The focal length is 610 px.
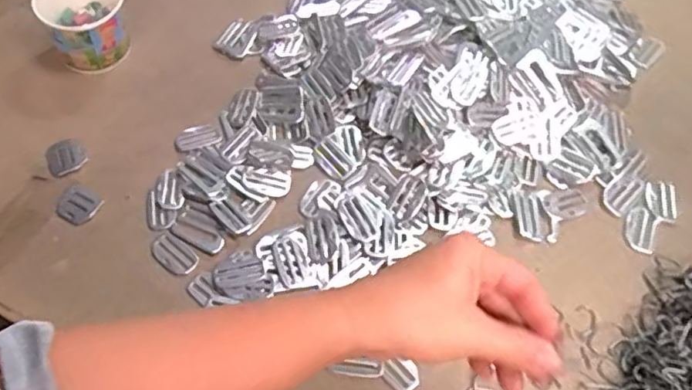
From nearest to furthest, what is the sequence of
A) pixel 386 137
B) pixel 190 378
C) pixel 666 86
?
pixel 190 378, pixel 386 137, pixel 666 86

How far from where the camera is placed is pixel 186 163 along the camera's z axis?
587 mm

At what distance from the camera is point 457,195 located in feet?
1.914

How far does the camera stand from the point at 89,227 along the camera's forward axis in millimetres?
546

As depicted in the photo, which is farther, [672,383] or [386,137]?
[386,137]

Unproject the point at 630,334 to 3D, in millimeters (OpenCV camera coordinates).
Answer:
(222, 111, 540)

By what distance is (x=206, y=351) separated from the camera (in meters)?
0.330

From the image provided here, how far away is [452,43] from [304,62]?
155mm

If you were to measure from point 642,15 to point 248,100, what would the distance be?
0.463 meters

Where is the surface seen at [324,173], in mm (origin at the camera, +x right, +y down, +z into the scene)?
(-25, -21, 596)

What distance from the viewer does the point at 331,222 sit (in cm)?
55.9

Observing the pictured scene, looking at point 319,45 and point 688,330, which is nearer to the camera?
point 688,330

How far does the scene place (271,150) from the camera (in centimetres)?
59.0

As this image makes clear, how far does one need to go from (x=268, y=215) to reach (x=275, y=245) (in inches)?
1.37

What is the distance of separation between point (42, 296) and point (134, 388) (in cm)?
23.3

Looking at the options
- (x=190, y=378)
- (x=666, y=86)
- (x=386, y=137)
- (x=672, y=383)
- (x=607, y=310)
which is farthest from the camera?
(x=666, y=86)

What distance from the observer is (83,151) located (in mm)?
584

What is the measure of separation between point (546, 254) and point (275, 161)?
0.257 m

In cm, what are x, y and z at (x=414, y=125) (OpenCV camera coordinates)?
(6.1, -6.6, 60.0)

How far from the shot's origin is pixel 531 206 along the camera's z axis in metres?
0.595

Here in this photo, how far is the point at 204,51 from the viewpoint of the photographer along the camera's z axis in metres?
0.681

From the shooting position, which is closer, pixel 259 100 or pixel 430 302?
pixel 430 302
